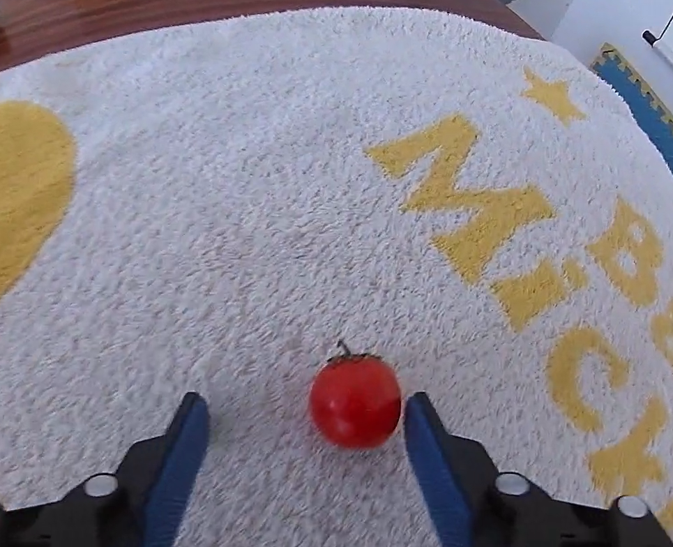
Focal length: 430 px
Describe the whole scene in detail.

A small round red tomato with a thin stem sits on a fuzzy white cloth decorated with yellow letters, a star and a rounded yellow shape. Two dark gripper fingers with blue inner surfaces reach in from the bottom, one on each side of the tomato. Past the cloth's edge, a reddish-brown surface shows at the top and a blue and yellow item at the upper right.

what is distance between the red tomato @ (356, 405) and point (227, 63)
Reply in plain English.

I'd say 7.1 inches.

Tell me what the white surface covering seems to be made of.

It seems to be made of a soft, fuzzy fabric like terry cloth or fleece.

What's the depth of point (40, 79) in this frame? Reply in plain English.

7.0 inches.

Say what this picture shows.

A gripper's two fingers are positioned around a small red tomato on a white cloth with yellow lettering.

